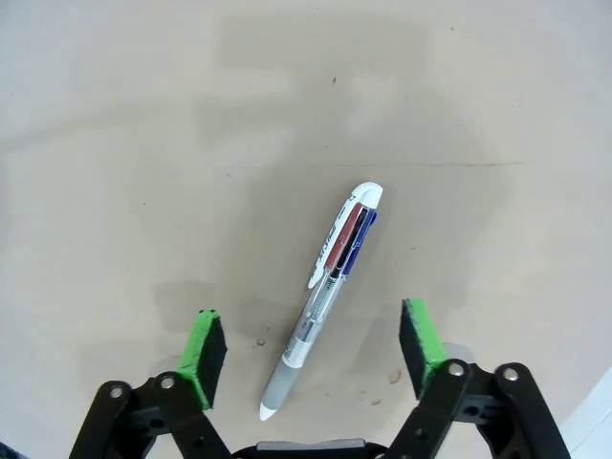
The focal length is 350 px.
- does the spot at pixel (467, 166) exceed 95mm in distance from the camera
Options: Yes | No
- Yes
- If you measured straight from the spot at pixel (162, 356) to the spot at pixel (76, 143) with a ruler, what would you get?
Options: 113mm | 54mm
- 113mm
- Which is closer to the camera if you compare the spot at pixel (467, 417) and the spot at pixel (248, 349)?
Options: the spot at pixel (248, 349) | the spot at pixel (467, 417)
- the spot at pixel (467, 417)
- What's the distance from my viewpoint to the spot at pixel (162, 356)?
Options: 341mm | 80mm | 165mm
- 165mm
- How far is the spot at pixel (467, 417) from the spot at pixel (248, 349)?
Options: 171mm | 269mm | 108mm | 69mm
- 108mm
